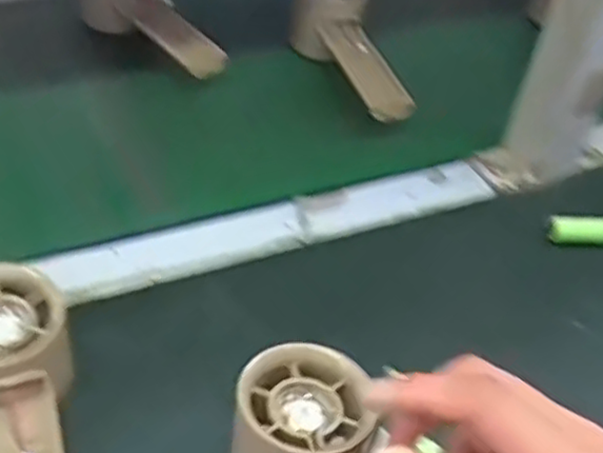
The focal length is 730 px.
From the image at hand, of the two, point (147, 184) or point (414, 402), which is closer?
point (414, 402)

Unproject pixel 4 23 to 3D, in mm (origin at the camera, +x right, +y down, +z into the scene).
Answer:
(-240, -164, 583)

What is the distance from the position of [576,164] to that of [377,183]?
151 millimetres

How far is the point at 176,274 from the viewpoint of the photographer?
1.402ft

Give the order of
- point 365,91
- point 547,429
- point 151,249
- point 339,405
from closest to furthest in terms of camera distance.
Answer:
point 547,429 → point 339,405 → point 151,249 → point 365,91

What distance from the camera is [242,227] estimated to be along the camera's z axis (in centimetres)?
45.9

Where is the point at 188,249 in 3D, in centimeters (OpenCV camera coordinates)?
(-6.9, 1.4, 44.0)

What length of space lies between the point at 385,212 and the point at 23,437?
0.263 m

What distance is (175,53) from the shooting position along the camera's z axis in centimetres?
54.1

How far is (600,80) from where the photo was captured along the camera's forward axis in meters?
0.467

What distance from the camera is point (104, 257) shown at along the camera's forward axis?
1.385 feet

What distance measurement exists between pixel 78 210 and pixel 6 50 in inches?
6.62

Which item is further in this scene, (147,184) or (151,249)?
(147,184)

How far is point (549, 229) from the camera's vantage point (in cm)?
47.4

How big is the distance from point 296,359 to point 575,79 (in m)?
0.251

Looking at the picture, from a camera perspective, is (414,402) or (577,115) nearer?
(414,402)

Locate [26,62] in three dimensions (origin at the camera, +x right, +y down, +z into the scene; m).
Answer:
(-0.228, -0.136, 0.599)

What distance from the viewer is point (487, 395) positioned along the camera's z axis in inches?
9.71

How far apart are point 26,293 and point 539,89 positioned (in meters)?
0.328

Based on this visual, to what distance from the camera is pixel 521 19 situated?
0.705 m

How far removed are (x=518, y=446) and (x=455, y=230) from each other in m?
0.230

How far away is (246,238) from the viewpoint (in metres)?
0.452

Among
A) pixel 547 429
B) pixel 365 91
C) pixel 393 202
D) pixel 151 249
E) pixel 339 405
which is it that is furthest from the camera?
pixel 365 91
